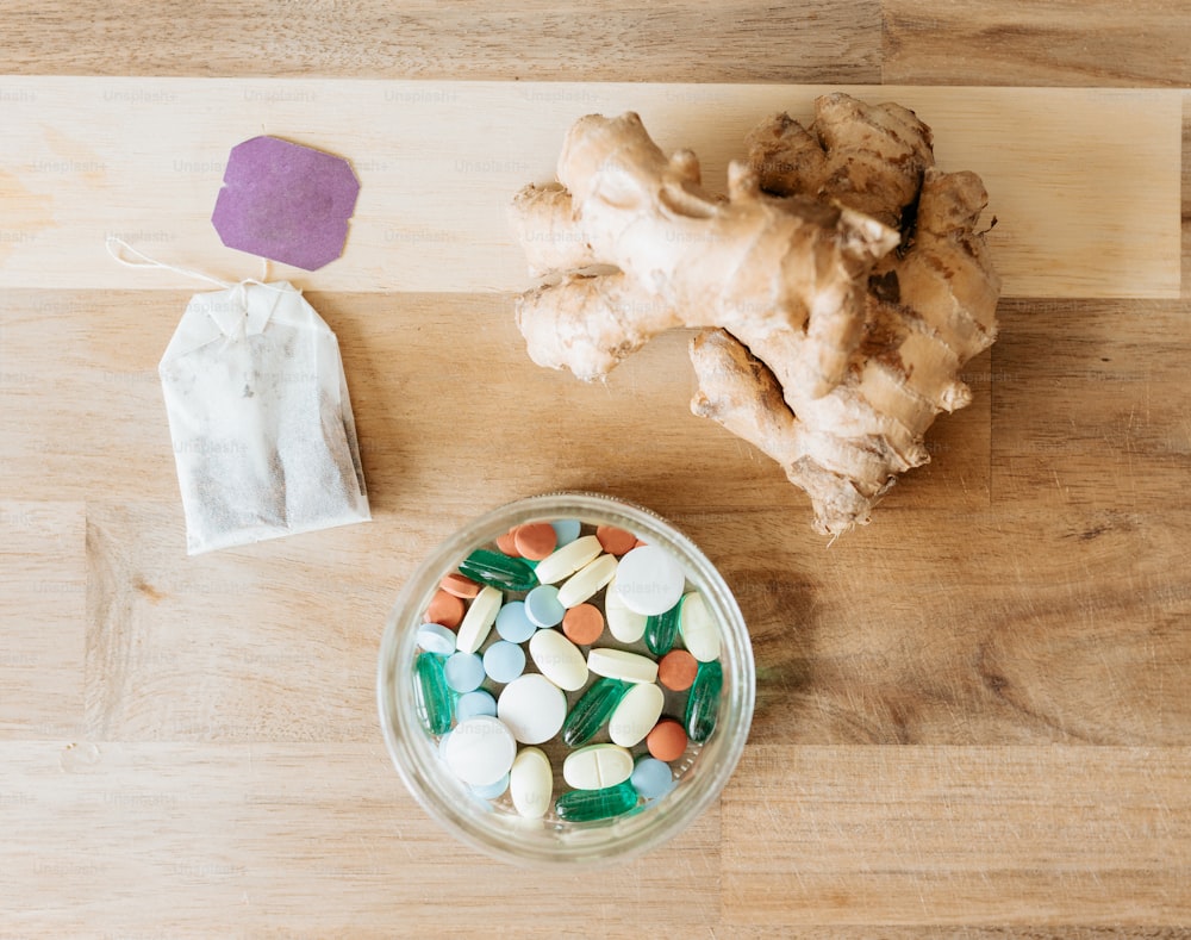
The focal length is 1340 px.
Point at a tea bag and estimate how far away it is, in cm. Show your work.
Location: (259, 419)
Edge pixels: (239, 284), (278, 536)
Size in pixels = √((278 − 239)² + (536 − 284)²) = 255 px
True size ≈ 6.9 cm
Depth = focal length × true size ÷ size in pixels = 1340 × 6.9 ÷ 255 = 36.3 cm
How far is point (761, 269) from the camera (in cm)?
29.9
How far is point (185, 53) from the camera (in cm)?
36.2
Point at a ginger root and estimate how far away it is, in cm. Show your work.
Location: (773, 284)
Edge pixels: (516, 209), (984, 348)
Size in pixels = √((984 − 516)² + (348 − 209)²) = 488 px
True size ≈ 11.8 cm
Depth = focal length × true size ÷ size in pixels = 1340 × 11.8 ÷ 488 = 32.4 cm
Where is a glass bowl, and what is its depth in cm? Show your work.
Location: (499, 810)
Edge pixels: (388, 746), (749, 653)
Size in pixels = √((749 − 388)² + (746 − 653)²) = 373 px
True size ≈ 9.7 cm
Depth = focal length × true size ÷ size in pixels = 1340 × 9.7 ÷ 373 = 34.8 cm
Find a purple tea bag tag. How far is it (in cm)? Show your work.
Location: (286, 203)
Edge pixels: (223, 186), (349, 218)
Size in pixels = √((349 − 223)² + (218 − 186)²) = 130 px
True size ≈ 3.5 cm
Depth = focal length × true size ÷ size in pixels = 1340 × 3.5 ÷ 130 = 36.1 cm
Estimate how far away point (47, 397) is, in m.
0.365
